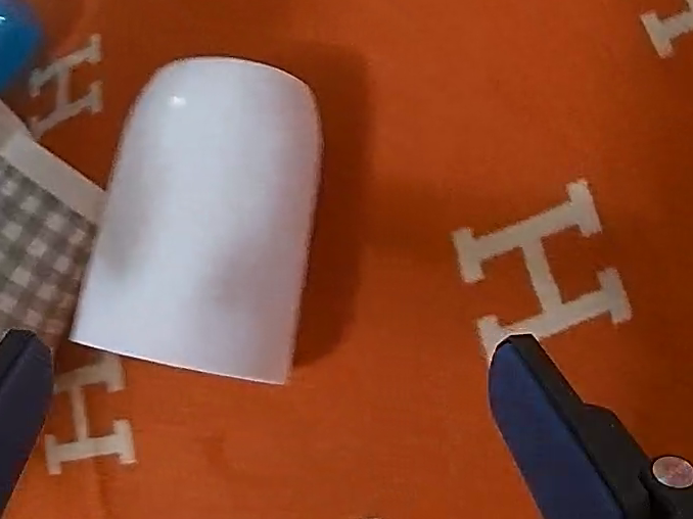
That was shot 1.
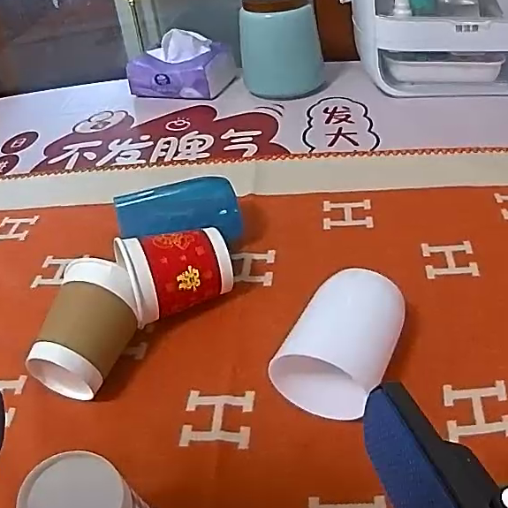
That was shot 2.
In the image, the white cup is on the right.
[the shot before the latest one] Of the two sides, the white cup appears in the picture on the left.
